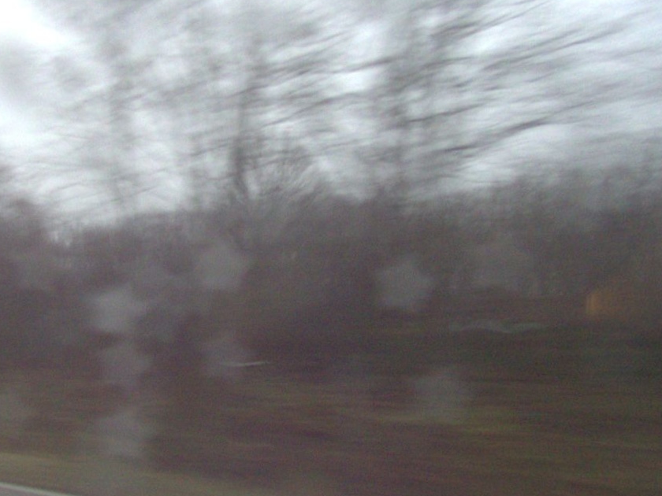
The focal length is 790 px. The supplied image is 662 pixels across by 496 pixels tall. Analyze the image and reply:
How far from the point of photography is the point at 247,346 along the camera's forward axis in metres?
12.5

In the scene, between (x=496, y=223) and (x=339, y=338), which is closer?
(x=496, y=223)

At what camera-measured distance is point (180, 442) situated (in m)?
10.3

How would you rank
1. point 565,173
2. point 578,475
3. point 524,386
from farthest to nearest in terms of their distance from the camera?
point 565,173, point 524,386, point 578,475

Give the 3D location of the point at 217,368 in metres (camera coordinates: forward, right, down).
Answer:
(12.11, -1.77, 1.82)

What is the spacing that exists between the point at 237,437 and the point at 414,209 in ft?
12.5

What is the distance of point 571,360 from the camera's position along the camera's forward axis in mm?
9954

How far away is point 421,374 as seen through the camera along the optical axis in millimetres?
10506

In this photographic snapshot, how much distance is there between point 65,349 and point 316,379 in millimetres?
6101

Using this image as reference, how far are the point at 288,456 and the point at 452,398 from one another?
2.08 meters

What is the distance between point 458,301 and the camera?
12531 mm

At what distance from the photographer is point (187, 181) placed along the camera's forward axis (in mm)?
16643

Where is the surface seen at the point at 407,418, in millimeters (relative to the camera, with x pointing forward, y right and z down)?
(9615, 883, 1980)

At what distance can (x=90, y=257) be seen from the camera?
48.3 feet

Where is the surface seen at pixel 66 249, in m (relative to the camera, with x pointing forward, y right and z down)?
(14.38, -4.98, -0.01)

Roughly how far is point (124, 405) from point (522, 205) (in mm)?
6408

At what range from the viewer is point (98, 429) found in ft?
37.6

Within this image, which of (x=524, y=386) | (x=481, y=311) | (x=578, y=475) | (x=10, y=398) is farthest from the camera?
(x=10, y=398)

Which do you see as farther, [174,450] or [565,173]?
[565,173]

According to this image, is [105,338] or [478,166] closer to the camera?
[478,166]

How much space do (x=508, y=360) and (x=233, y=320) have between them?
457cm

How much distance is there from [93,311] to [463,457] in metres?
8.16

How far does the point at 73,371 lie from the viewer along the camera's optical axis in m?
13.9
